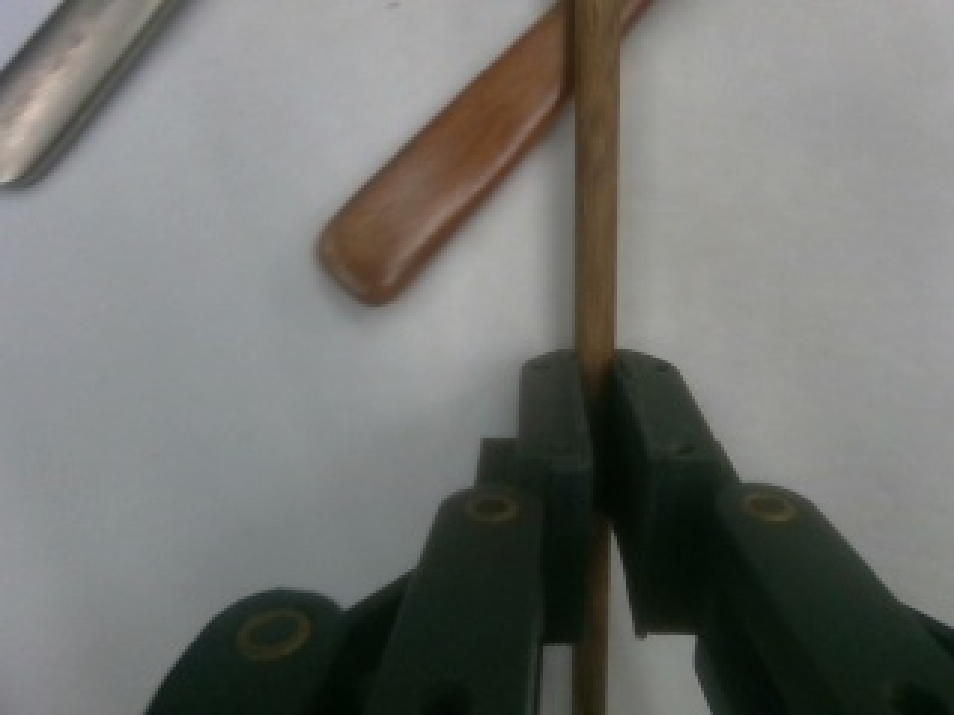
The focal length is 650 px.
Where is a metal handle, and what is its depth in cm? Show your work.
Position in the image: (52, 81)
Edges: (24, 45), (100, 107)
Size in pixels = √((100 − 24)² + (107 − 45)²) = 98 px
Real size ≈ 1.4 cm
Distance from the camera = focal length × real size ÷ size in pixels = 650 × 1.4 ÷ 98 = 9.3 cm
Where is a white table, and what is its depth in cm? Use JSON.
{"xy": [872, 224], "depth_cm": 12.0}
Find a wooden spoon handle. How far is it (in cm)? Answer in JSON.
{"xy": [442, 171], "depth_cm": 10.4}
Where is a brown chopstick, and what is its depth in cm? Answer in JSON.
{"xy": [591, 180], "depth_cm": 9.3}
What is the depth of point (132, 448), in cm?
10.4
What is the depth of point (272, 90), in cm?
10.7
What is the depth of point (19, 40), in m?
0.102
